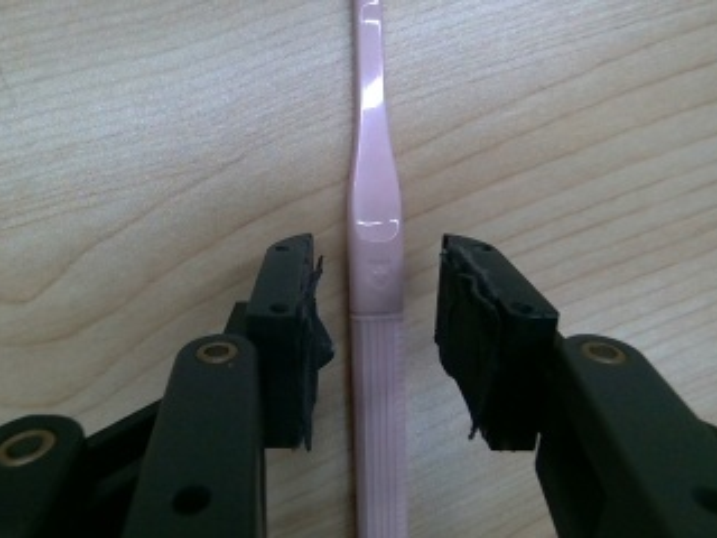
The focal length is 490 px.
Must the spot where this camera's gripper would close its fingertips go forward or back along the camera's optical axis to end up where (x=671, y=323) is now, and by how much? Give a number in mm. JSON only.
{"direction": "forward", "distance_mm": 20}

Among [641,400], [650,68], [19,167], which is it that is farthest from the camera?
[650,68]

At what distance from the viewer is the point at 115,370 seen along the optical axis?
10.9 cm

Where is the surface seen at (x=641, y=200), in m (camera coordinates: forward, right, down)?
(0.126, 0.071, -0.017)

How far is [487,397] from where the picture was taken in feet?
0.26

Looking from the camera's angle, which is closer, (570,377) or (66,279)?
(570,377)

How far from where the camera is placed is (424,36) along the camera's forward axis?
111 millimetres

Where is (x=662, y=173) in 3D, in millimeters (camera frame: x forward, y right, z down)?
(126, 76, -24)

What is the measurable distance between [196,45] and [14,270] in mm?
63

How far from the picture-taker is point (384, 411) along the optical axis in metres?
0.12

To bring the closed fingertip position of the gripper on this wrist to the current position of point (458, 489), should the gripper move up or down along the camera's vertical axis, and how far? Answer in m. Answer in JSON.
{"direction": "down", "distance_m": 0.056}

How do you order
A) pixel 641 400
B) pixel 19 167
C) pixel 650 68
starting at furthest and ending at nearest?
pixel 650 68
pixel 19 167
pixel 641 400

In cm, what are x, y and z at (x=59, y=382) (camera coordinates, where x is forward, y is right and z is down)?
(10.7, -6.9, 2.6)

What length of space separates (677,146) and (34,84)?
150 millimetres

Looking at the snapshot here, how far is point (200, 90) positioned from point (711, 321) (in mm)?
142

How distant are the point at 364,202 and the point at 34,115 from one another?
73mm

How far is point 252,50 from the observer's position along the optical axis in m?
0.10

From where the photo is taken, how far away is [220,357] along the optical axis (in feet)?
0.23

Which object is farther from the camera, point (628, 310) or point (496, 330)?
point (628, 310)

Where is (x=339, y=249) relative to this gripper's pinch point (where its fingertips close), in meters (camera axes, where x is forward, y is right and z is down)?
(0.002, -0.008, -0.006)

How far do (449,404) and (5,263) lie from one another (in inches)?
4.28

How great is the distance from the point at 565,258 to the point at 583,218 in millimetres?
11

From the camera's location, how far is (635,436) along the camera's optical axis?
58 mm

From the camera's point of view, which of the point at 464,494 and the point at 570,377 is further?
the point at 464,494

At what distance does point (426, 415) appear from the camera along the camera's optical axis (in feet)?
0.41

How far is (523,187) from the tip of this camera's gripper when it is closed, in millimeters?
43

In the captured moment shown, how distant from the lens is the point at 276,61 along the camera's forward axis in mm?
106
